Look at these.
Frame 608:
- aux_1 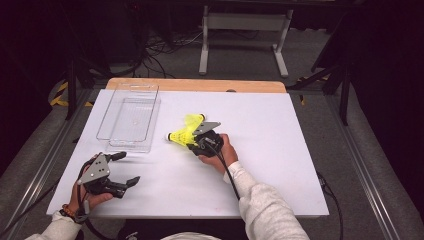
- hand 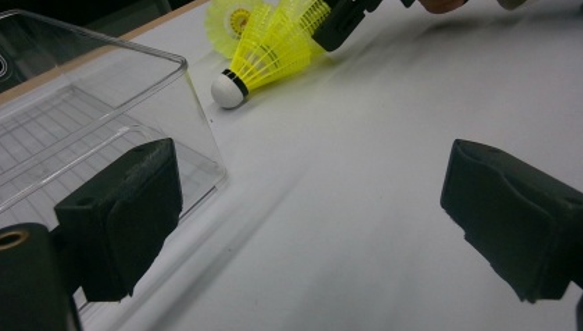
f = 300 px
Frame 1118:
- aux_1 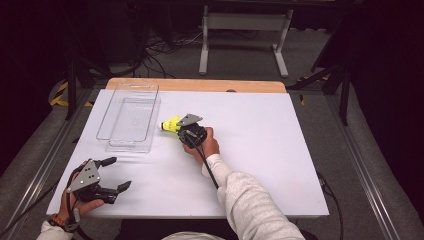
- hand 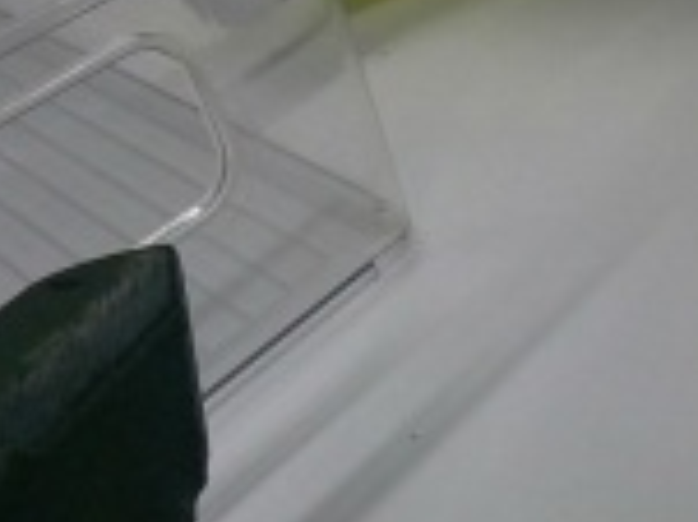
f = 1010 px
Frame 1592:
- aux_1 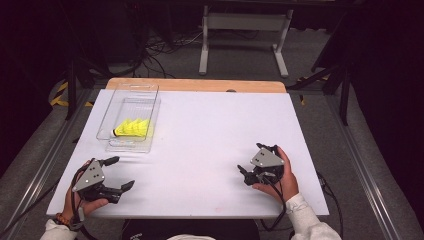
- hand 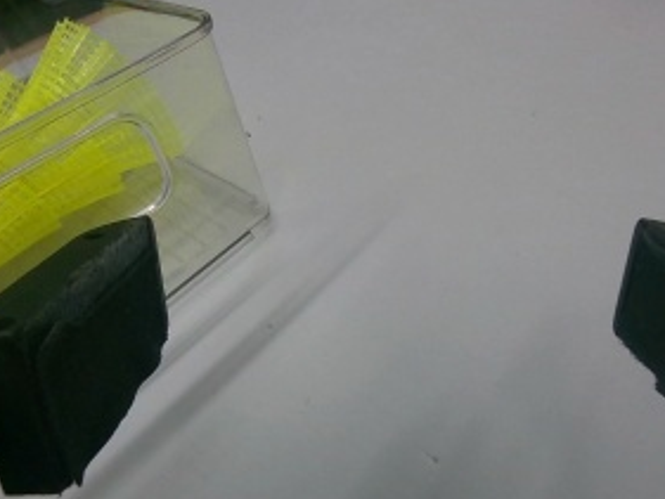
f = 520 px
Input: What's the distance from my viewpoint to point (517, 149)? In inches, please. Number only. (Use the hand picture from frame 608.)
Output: 7.0
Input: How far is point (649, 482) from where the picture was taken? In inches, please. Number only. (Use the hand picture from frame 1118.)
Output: 6.0
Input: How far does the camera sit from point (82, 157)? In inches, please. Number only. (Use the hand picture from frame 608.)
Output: 4.4
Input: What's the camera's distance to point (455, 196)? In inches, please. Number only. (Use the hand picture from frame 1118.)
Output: 8.8
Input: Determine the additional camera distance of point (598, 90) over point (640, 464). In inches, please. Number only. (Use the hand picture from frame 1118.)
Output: 3.3
